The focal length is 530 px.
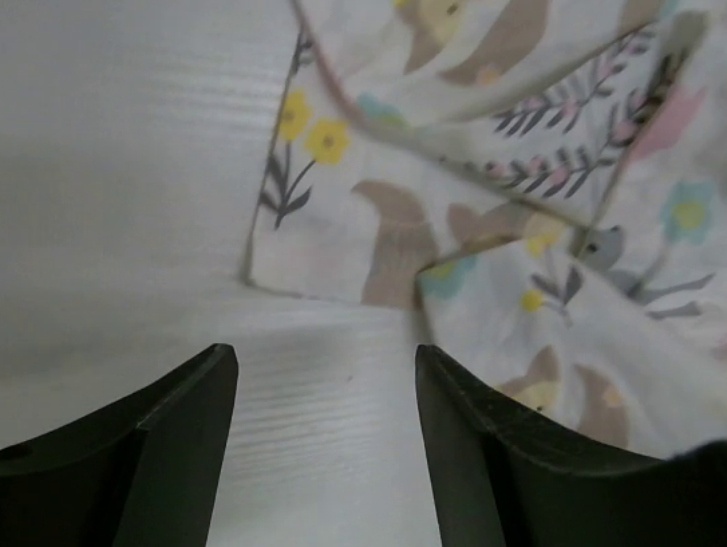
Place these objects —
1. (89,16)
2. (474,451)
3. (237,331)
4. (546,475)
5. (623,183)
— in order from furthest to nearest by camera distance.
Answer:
(623,183) > (237,331) > (89,16) > (474,451) > (546,475)

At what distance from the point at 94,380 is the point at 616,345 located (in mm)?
173

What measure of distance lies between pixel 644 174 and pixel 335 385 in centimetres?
14.8

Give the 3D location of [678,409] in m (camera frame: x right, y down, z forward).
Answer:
(0.113, 0.049, 0.189)

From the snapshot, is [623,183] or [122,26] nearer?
[122,26]

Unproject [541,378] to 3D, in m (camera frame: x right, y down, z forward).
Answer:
(0.062, 0.037, 0.185)

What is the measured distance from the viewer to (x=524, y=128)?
0.17m

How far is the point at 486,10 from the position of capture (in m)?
0.17

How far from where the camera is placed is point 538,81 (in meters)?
0.19

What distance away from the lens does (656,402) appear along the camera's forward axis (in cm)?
18.9

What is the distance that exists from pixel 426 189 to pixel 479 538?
119 mm

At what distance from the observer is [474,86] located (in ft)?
0.58

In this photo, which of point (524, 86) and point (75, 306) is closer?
point (75, 306)

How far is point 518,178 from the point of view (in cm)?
18.3

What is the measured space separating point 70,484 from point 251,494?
0.13 metres

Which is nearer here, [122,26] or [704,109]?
[122,26]

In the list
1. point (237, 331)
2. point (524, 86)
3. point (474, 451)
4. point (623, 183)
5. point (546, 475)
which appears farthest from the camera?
point (623, 183)

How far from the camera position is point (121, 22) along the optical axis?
0.439 feet

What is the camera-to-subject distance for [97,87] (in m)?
0.13

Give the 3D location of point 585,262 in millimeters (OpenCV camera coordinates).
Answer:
(87, -4, 209)

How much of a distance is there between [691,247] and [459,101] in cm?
12.6

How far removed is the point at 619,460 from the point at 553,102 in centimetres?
13.6

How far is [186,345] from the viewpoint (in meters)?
0.16
